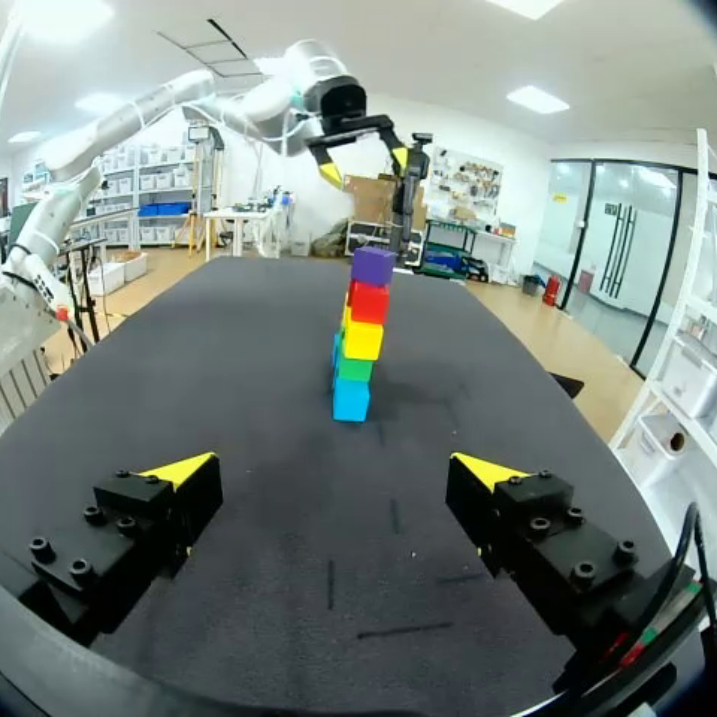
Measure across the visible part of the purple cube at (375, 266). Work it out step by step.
True size ~ 3.4 cm
Edges: (353, 261), (391, 270)
Apparent size = sqrt((391 - 353)**2 + (270 - 261)**2) = 39 px
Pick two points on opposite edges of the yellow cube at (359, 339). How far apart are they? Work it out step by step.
True size ~ 3.3 cm
Edges: (344, 337), (381, 343)
Apparent size = sqrt((381 - 344)**2 + (343 - 337)**2) = 37 px
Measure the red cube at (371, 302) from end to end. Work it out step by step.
True size ~ 3.2 cm
Edges: (350, 300), (387, 305)
Apparent size = sqrt((387 - 350)**2 + (305 - 300)**2) = 37 px
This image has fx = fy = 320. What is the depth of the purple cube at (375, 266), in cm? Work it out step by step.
Distance = focal length * true size / apparent size = 320 * 3.4 / 39 = 27.9 cm
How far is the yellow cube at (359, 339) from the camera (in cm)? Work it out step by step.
Distance = focal length * true size / apparent size = 320 * 3.3 / 37 = 28.5 cm
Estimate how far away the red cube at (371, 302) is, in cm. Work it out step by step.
Distance = focal length * true size / apparent size = 320 * 3.2 / 37 = 27.7 cm
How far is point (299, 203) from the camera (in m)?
3.99
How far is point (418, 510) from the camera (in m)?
0.21
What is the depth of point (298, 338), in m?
0.43
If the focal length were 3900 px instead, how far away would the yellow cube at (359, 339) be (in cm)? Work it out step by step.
Distance = focal length * true size / apparent size = 3900 * 3.3 / 37 = 347.8 cm
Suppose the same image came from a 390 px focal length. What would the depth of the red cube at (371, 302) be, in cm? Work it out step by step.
Distance = focal length * true size / apparent size = 390 * 3.2 / 37 = 33.7 cm
